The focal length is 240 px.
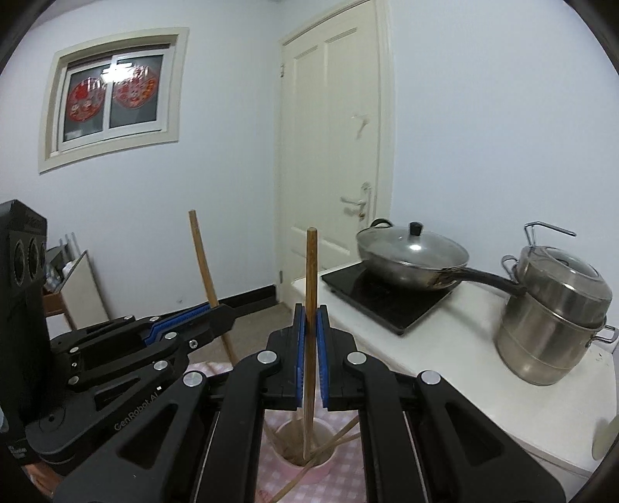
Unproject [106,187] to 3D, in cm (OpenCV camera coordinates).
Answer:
(-115.8, -38.3, 98.0)

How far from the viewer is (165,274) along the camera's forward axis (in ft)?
4.465

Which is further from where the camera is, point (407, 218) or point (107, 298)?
point (107, 298)

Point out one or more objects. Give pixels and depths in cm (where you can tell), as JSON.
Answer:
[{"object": "lidded wok", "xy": [410, 252]}, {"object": "black induction hob", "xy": [387, 298], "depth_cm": 52.0}, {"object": "steel pot", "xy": [553, 321]}, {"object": "white counter", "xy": [484, 356], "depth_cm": 36.1}]

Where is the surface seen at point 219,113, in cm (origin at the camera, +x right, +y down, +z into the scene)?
(-54.4, -85.6, 121.3)

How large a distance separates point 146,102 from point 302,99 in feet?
3.121

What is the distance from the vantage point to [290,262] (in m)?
1.619

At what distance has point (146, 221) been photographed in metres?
1.189

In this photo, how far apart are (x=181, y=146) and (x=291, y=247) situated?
95.4 centimetres

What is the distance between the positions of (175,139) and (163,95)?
12.63 inches

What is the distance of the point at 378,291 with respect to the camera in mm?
545

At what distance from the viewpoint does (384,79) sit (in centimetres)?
71.4

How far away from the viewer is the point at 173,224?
130.1 cm

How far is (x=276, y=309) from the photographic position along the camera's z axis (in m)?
1.701

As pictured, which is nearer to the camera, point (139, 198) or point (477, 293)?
point (477, 293)

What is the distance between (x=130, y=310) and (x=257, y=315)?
916 mm

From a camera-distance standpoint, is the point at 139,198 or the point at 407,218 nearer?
the point at 407,218

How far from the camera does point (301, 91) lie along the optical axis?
44.68 inches
